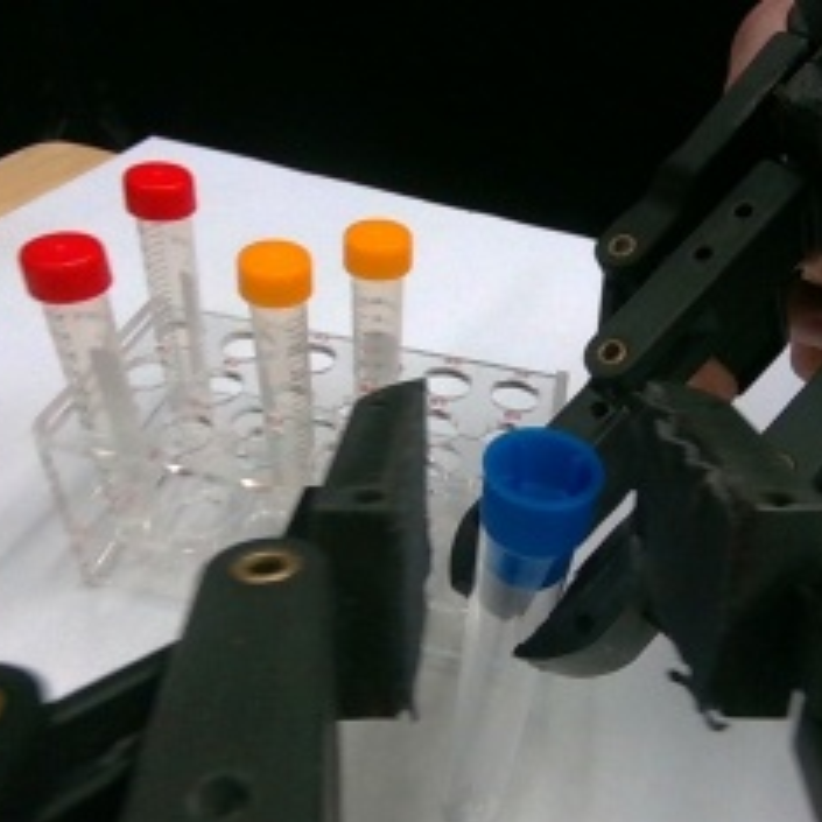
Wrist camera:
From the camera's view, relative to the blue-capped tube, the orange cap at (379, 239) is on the left.
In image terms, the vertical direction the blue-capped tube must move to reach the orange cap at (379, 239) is up.
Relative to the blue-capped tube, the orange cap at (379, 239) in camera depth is farther.
